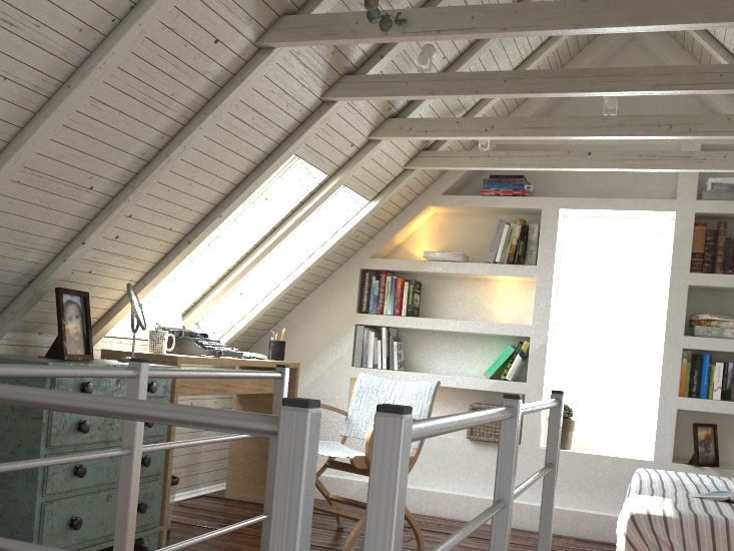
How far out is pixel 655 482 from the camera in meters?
3.59

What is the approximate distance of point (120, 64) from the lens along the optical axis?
2655 mm

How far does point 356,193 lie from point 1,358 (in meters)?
2.39

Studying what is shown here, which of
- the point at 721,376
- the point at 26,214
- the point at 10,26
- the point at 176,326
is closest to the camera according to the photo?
the point at 10,26

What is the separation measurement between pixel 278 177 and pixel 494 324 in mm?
1541

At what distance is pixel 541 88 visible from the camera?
130 inches

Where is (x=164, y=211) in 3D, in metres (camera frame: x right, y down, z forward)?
(-0.80, -0.25, 3.48)

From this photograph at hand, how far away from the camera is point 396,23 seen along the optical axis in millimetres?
2796

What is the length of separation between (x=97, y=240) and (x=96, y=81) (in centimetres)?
82

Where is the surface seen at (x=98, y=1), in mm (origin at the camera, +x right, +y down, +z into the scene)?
(-716, -725, 2406)

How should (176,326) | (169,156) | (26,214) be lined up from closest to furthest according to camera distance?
1. (26,214)
2. (169,156)
3. (176,326)

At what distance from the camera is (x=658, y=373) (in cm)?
489

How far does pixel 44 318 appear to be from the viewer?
3524mm

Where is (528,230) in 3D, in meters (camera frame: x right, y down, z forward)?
(0.91, -0.25, 5.05)

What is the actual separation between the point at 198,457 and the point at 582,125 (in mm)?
2714

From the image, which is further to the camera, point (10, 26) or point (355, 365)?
point (355, 365)

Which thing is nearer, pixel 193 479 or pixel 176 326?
pixel 176 326

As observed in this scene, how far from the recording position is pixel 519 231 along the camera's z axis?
503 centimetres

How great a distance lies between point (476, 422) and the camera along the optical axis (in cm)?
125

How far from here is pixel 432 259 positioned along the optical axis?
5.16 metres

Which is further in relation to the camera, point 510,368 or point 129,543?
point 510,368

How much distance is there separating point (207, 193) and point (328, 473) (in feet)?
7.36

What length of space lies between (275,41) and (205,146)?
0.53 m
